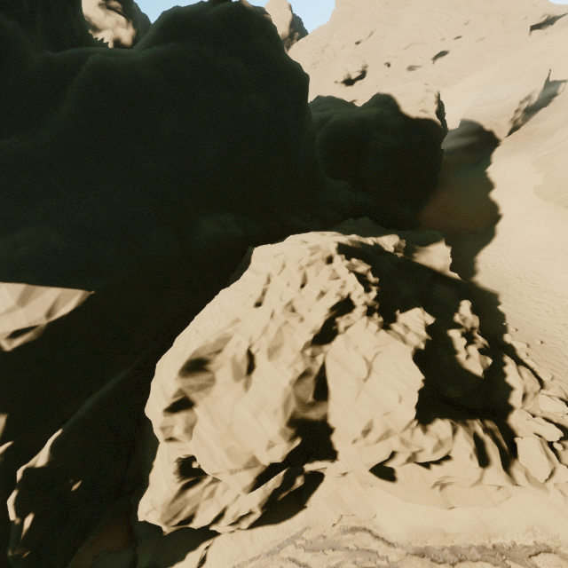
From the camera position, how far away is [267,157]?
23.1 metres

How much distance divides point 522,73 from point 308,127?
104 feet

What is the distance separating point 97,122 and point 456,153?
140ft

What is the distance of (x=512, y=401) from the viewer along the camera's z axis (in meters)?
13.9

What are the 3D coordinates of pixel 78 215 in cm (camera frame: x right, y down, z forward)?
(-1332, -446, 1841)

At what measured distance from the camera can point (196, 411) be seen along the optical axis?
1079 centimetres

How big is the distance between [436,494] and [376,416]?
5.25 meters

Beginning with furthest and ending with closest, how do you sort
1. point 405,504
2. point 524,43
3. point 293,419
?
point 524,43
point 405,504
point 293,419

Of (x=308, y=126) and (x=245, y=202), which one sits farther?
(x=308, y=126)

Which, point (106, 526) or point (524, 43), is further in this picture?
point (524, 43)

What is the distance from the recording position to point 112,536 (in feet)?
59.2

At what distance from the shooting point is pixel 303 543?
14.8 meters

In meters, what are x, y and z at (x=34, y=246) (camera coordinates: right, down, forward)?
(-14.09, -2.13, 16.02)

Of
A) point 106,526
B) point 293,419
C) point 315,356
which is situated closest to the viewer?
point 293,419

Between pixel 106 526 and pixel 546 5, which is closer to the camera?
pixel 106 526

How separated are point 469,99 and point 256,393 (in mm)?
58866

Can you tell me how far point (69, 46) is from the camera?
84.5 feet

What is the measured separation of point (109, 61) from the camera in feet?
70.3

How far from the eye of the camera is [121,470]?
621 inches

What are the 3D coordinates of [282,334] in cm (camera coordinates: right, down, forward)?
(-6, 221, 1252)

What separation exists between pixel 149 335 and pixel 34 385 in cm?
565

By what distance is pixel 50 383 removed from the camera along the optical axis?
1469cm

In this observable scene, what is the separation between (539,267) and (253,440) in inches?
969
